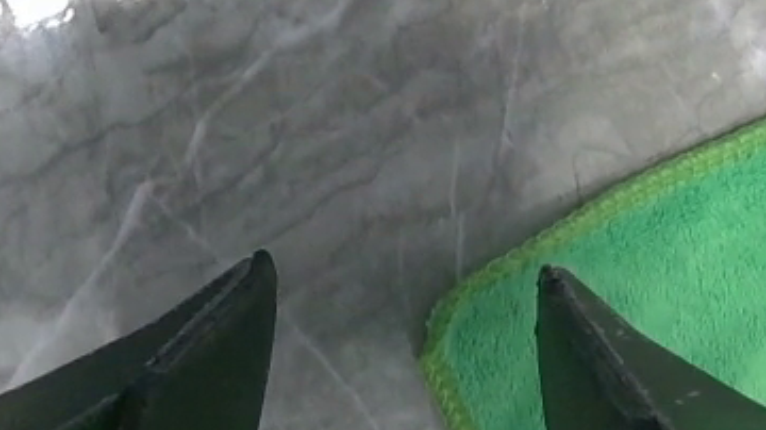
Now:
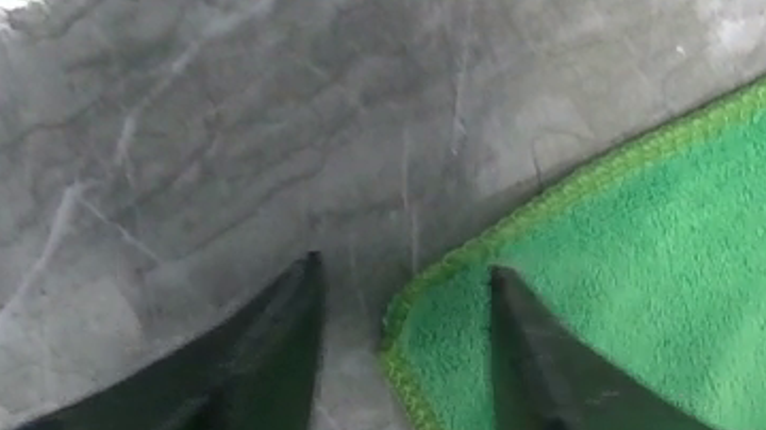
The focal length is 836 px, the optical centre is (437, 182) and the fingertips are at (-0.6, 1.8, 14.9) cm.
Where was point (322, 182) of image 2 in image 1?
[376, 188]
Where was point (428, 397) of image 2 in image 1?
[465, 401]
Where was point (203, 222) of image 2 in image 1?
[263, 222]
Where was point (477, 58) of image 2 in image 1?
[526, 76]
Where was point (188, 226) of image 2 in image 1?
[249, 226]
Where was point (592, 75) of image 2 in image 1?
[632, 97]
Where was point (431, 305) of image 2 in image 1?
[473, 311]
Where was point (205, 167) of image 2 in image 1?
[268, 169]
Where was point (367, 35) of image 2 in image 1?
[424, 50]
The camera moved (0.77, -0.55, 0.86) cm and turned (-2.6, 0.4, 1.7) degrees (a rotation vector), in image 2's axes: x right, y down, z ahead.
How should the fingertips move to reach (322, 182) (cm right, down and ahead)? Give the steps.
Same point in image 1: (376, 188)
Lens distortion: small
Corrected for the turn = (376, 188) rotated by (2.6, -0.4, -1.7) degrees = (370, 152)
Parallax in x = 370 - 322 = 48 px
Pixels from centre = 370 - 437 = -67 px
Depth = (focal length · move right - pixels from centre · move ahead) / parallax = (836 · 0.77 - (-67) · 0.86) / 48 = (643.72 - (-57.62)) / 48 = 701.34 / 48 = 14.6 cm
Right of the camera = (x - centre x) · depth / focal length = (322 - 437) · 14.6 / 836 = -2.0 cm
Down from the camera = (y - centre y) · depth / focal length = (182 - 182) · 14.6 / 836 = 0.0 cm
From the fingertips = (right, down, depth) - fingertips = (-2.0, 0.0, 14.6) - (-0.6, 1.8, 14.9) = (-1.4, -1.8, -0.3) cm
Is that point where the fingertips would close? maybe
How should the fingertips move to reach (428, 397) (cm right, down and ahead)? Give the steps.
Same point in image 1: (465, 401)
Lens distortion: small
Corrected for the turn = (465, 401) rotated by (2.6, -0.4, -1.7) degrees = (465, 360)
Parallax in x = 465 - 428 = 37 px
Pixels from centre = 465 - 437 = 28 px
Depth = (focal length · move right - pixels from centre · move ahead) / parallax = (836 · 0.77 - 28 · 0.86) / 37 = (643.72 - 24.08) / 37 = 619.64 / 37 = 16.7 cm
Right of the camera = (x - centre x) · depth / focal length = (428 - 437) · 16.7 / 836 = -0.2 cm
Down from the camera = (y - centre y) · depth / focal length = (397 - 182) · 16.7 / 836 = 4.3 cm
From the fingertips = (right, down, depth) - fingertips = (-0.2, 4.3, 16.7) - (-0.6, 1.8, 14.9) = (0.4, 2.5, 1.8) cm
Is that point where the fingertips would close? no
